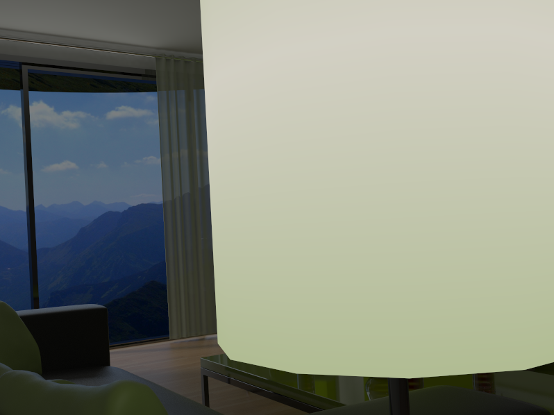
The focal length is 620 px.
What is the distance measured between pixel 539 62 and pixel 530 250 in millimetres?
115

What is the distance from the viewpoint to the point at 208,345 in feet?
17.0

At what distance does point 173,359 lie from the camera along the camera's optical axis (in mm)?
4674

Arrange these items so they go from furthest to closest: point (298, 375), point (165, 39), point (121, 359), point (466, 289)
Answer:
point (165, 39), point (121, 359), point (298, 375), point (466, 289)

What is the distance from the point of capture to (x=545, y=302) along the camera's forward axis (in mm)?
370

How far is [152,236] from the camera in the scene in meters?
11.4

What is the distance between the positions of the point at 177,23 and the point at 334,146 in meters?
4.85

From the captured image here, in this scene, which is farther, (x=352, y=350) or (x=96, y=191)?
(x=96, y=191)

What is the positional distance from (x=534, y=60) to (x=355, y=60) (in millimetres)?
110

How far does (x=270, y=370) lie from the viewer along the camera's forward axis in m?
2.61

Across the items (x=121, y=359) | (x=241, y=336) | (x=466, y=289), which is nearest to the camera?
(x=466, y=289)

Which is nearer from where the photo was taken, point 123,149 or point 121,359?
point 121,359

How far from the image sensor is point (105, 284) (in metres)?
11.2

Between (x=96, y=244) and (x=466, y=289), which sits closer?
(x=466, y=289)

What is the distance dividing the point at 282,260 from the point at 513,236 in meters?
0.14

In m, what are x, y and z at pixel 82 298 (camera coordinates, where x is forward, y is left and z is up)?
(11.08, 3.54, -1.65)

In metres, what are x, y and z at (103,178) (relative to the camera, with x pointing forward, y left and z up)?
(11.30, 3.20, 0.54)

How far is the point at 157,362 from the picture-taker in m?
4.60

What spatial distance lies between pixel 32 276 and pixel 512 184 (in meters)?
5.14

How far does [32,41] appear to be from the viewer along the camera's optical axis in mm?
4955

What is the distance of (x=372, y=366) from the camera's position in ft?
1.17

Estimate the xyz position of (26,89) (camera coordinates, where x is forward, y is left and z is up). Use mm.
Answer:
(5071, 2061, 967)

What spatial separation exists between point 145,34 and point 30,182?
1.54 m
